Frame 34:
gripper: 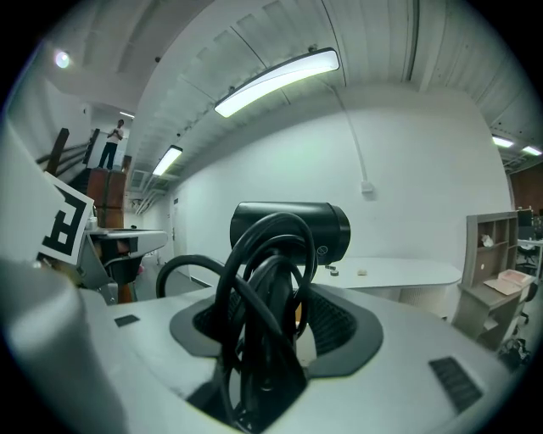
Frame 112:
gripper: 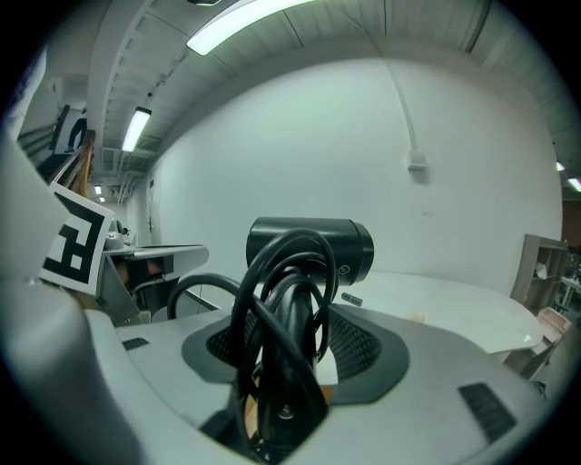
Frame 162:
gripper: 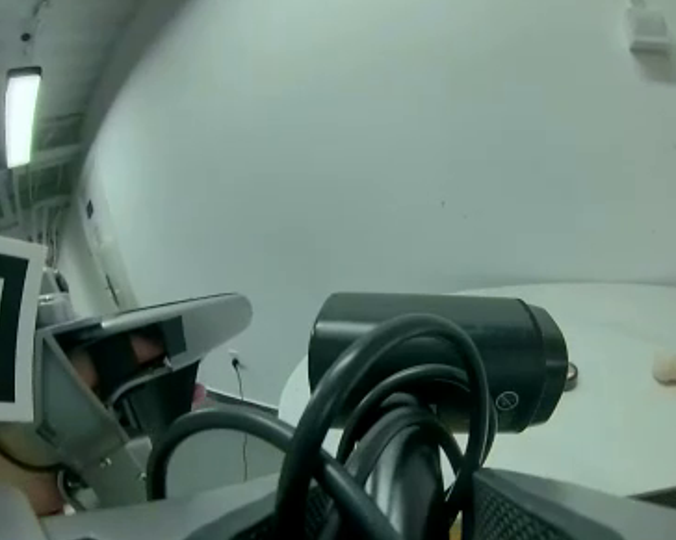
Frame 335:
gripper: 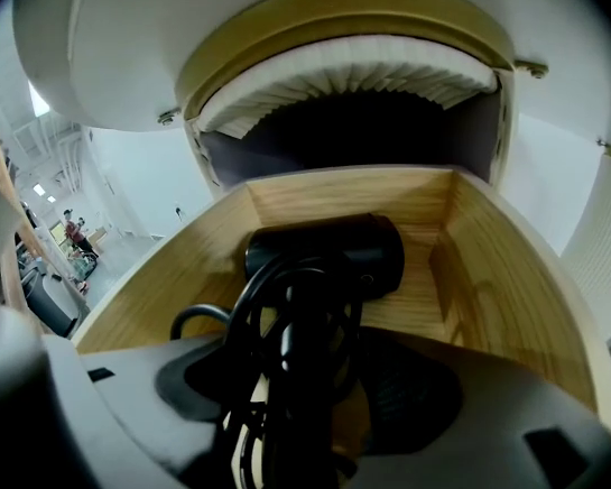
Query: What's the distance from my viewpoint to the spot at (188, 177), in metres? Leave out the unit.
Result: 0.86
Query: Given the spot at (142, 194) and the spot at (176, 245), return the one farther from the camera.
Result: spot at (142, 194)
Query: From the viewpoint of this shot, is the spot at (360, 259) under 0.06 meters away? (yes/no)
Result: no
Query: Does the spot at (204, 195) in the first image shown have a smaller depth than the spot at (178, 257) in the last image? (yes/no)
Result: no
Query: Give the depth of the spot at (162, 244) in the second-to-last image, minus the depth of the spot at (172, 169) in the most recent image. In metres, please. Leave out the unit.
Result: 0.70
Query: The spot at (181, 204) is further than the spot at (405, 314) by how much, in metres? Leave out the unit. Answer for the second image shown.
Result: 1.01
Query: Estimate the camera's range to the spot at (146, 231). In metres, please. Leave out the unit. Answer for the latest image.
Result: 1.66
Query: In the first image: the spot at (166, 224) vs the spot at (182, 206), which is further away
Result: spot at (166, 224)
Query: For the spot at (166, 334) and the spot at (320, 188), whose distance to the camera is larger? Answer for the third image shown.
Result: spot at (320, 188)
